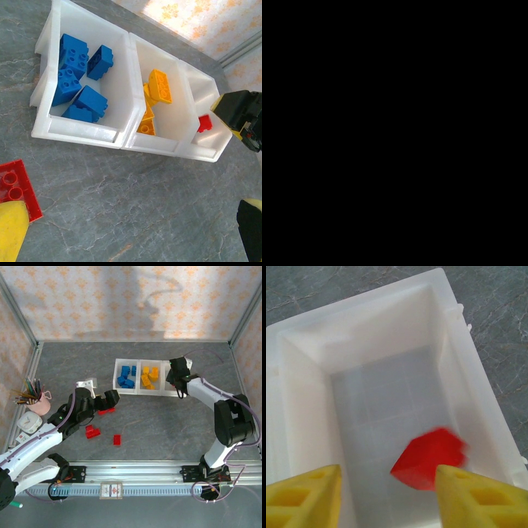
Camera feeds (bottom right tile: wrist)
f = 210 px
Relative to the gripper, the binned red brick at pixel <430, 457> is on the right.
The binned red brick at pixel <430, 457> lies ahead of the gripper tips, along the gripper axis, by 40 mm.
